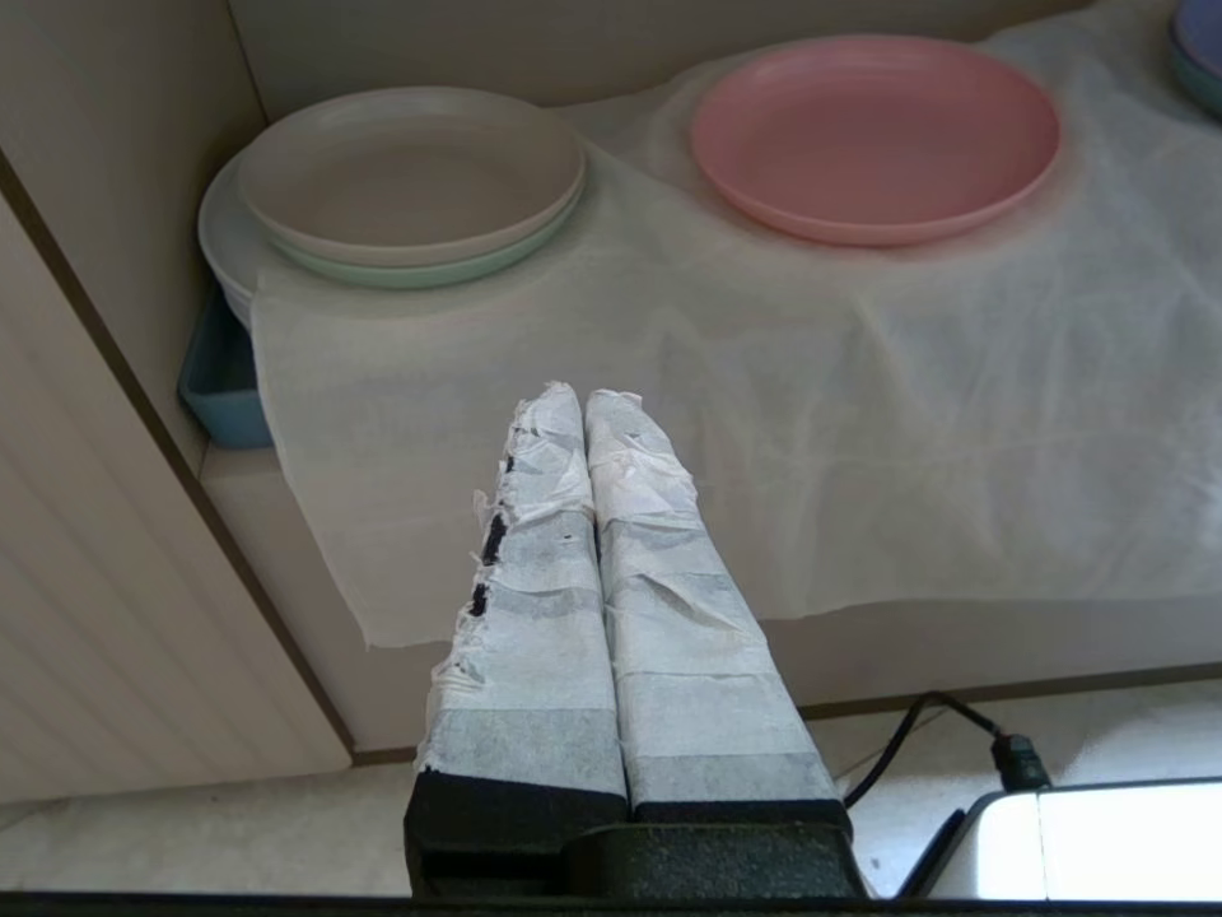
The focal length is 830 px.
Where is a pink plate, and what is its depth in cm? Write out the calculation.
Location: (876, 138)
Edge pixels: (693, 140), (1059, 140)
Apparent size = 1059 − 693 = 366 px
Actual size ≈ 19.9 cm
Distance from the camera = focal length × actual size / apparent size = 830 × 19.9 / 366 = 45.1 cm
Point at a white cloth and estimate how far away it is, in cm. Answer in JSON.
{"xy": [996, 415], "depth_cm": 44.0}
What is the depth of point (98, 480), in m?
0.423
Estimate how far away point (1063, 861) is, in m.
0.436
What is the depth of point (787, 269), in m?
0.433
